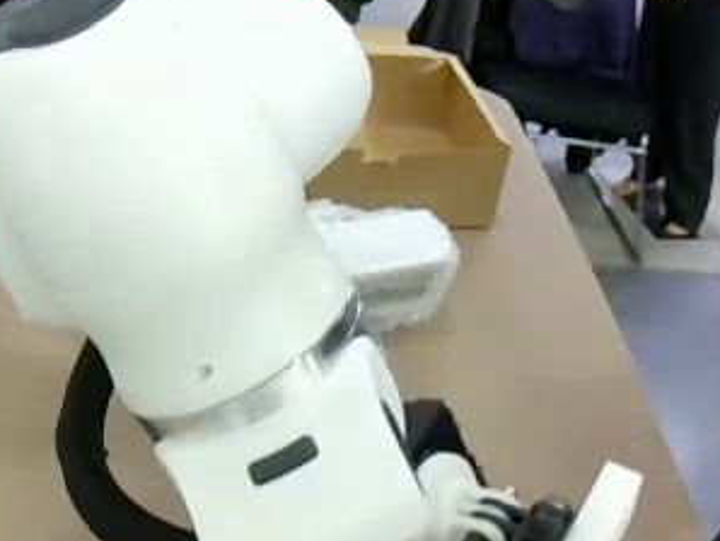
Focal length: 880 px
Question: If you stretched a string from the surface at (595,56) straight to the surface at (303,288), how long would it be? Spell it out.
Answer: Two hundred forty-four centimetres.

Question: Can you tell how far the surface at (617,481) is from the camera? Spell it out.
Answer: Twenty-seven centimetres.

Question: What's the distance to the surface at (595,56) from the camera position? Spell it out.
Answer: Two hundred fifty centimetres.

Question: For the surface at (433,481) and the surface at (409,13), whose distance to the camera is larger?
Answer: The surface at (409,13).

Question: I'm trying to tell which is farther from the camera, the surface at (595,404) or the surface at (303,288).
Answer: The surface at (595,404).

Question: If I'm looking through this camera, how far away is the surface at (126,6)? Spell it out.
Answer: Twenty-two centimetres.

